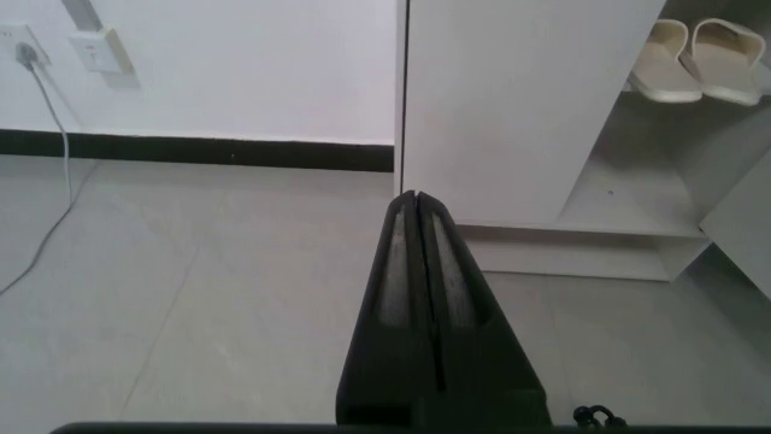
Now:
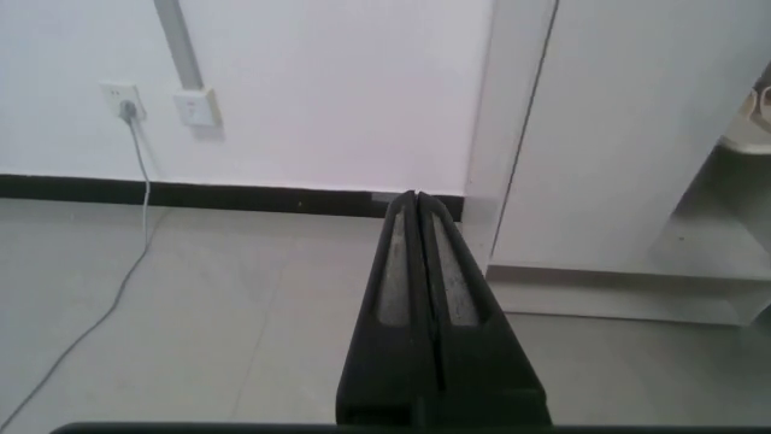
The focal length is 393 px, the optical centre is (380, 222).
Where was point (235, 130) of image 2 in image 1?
[147, 77]
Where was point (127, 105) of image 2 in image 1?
[23, 48]
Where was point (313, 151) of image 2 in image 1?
[233, 99]
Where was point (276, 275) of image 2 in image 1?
[198, 230]
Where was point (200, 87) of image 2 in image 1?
[98, 27]
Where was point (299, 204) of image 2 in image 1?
[227, 155]
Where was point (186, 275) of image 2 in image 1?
[107, 230]
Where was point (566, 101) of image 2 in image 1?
[442, 38]
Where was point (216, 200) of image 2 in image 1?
[143, 152]
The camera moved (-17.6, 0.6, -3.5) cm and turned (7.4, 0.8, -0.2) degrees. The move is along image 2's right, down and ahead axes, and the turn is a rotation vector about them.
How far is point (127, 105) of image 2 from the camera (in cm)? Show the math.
Same point in image 1: (23, 48)
Lens distortion: small
With the camera's turn undone = (23, 48) rotated by (-7.4, -0.8, 0.2) degrees = (31, 103)
Shift in x = 31 − 127 = -96 px
Pixels from centre = 31 − 380 = -349 px
Depth = (focal length × move right − pixels from centre × move ahead) ÷ shift = (393 × (-17.6) − (-349) × (-3.5)) ÷ (-96) = (-6916.8 − 1221.5) ÷ (-96) = -8138.3 ÷ (-96) = 84.8 cm
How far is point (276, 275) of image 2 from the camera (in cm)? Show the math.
Same point in image 1: (198, 230)
Lens distortion: small
With the camera's turn undone = (198, 230) rotated by (-7.4, -0.8, 0.2) degrees = (189, 281)
Shift in x = 189 − 276 = -87 px
Pixels from centre = 189 − 380 = -191 px
Depth = (focal length × move right − pixels from centre × move ahead) ÷ shift = (393 × (-17.6) − (-191) × (-3.5)) ÷ (-87) = (-6916.8 − 668.5) ÷ (-87) = -7585.3 ÷ (-87) = 87.2 cm
